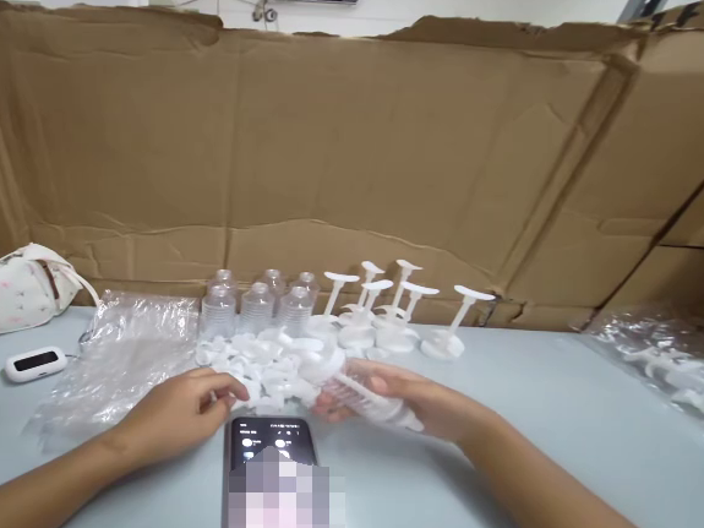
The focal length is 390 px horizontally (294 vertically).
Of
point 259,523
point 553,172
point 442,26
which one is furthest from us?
point 553,172

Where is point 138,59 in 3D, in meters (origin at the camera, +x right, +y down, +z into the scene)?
(-0.226, -0.293, 0.373)

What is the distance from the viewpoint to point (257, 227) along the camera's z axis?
20.96 inches

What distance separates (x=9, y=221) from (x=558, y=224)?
0.746m

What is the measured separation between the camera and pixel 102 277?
0.491m

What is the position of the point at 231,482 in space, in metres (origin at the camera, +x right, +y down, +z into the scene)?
(-0.092, 0.223, 0.278)

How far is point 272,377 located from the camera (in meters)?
0.418

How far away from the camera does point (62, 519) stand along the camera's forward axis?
0.210 meters

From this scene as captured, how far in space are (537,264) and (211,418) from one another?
528 mm

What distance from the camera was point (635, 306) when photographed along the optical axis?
0.727m

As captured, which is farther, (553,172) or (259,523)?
(553,172)

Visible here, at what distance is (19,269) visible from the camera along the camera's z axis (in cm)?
36.5

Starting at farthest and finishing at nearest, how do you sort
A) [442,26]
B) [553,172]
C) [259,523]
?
[553,172], [442,26], [259,523]

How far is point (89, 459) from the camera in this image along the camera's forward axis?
0.744 ft

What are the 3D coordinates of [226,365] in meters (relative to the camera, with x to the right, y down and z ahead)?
(-0.144, 0.156, 0.422)

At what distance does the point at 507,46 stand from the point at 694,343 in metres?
0.581

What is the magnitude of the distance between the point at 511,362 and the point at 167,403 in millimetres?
547

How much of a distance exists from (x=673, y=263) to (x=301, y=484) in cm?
63.9

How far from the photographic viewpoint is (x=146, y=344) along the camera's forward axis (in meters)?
0.415

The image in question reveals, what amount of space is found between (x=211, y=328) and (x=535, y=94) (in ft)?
1.703

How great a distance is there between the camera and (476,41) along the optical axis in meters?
0.468

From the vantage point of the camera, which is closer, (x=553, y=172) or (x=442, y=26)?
(x=442, y=26)
